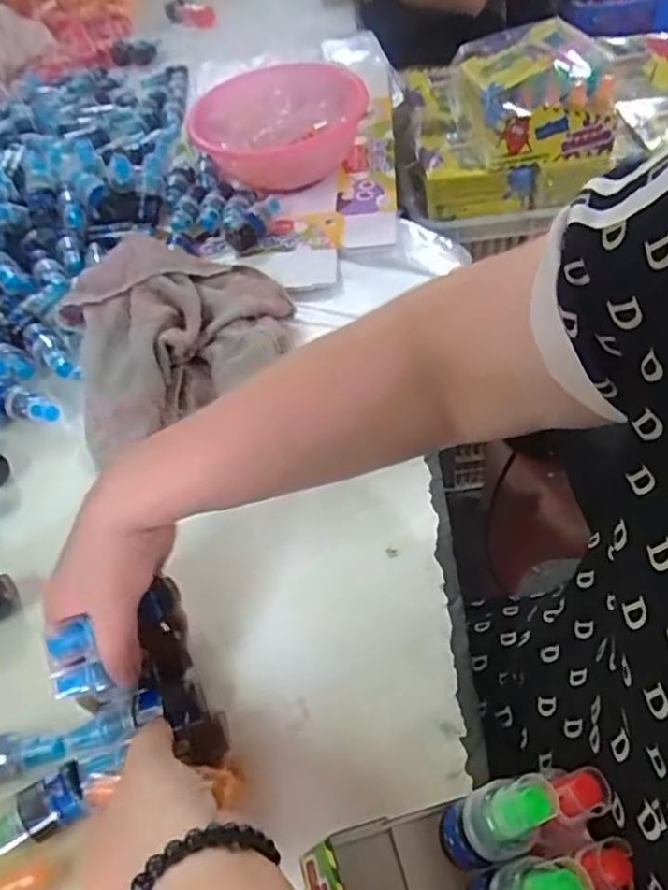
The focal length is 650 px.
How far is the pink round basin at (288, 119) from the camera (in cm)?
82.3
